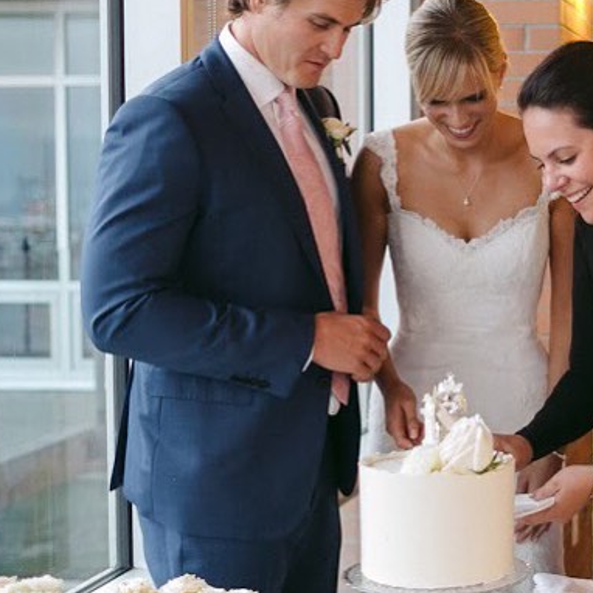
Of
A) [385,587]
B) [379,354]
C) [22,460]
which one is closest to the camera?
[385,587]

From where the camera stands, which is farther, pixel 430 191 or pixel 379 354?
pixel 430 191

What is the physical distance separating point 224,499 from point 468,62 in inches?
42.2

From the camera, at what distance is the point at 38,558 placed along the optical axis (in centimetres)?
324

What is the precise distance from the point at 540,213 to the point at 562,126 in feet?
2.96

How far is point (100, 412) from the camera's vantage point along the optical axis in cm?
343

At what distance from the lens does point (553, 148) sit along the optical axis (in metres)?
2.51

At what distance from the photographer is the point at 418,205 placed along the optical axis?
3.38 metres

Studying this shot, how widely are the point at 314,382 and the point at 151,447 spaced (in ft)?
0.97

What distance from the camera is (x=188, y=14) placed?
3260 millimetres

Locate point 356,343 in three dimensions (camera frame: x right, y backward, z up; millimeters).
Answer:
(99, -2507, -78)

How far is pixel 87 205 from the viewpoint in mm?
3353

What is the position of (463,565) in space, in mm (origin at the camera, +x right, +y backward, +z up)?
(198, -1795, -319)

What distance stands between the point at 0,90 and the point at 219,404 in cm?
76

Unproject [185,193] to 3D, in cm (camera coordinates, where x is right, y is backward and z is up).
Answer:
(-18, -243, 16)

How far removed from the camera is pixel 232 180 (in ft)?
8.17

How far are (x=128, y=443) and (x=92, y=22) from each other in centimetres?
105

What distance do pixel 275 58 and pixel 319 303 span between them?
0.42 metres

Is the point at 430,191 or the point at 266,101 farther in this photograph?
the point at 430,191

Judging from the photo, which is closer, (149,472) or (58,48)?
(149,472)

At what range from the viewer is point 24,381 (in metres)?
3.02

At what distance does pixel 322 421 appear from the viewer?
8.59ft

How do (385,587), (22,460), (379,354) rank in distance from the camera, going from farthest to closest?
(22,460) > (379,354) > (385,587)
